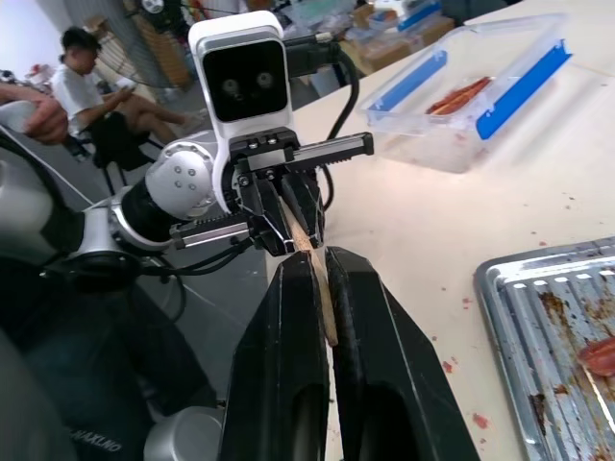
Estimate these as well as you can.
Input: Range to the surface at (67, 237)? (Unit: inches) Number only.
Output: 11.9
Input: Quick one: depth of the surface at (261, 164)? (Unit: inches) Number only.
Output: 7.6
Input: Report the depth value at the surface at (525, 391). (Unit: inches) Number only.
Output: 8.2
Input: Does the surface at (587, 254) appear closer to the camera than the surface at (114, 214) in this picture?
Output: Yes.
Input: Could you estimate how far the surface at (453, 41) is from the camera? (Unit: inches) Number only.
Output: 20.3
